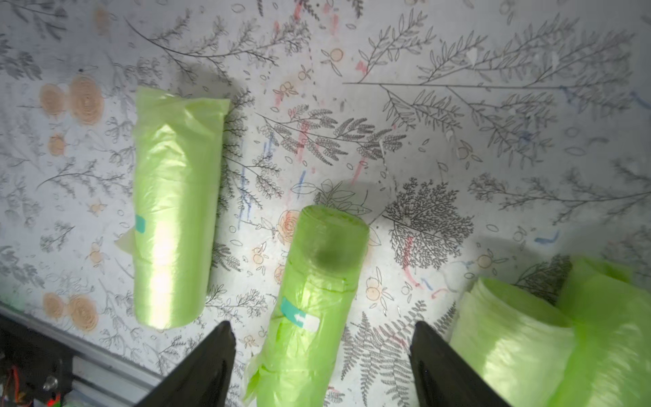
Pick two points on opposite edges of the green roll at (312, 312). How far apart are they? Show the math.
True span: about 4.7 cm
Opposite edges: (276, 302), (344, 322)
Span in the image = sqrt((344 - 276)^2 + (322 - 302)^2) = 71 px
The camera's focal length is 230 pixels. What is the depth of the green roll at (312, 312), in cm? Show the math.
Distance = focal length * true span / span in the image = 230 * 4.7 / 71 = 15.2 cm
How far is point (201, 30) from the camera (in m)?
0.179
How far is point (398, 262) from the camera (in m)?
0.173
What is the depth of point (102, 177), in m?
0.216
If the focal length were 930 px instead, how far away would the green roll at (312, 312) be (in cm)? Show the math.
Distance = focal length * true span / span in the image = 930 * 4.7 / 71 = 61.6 cm
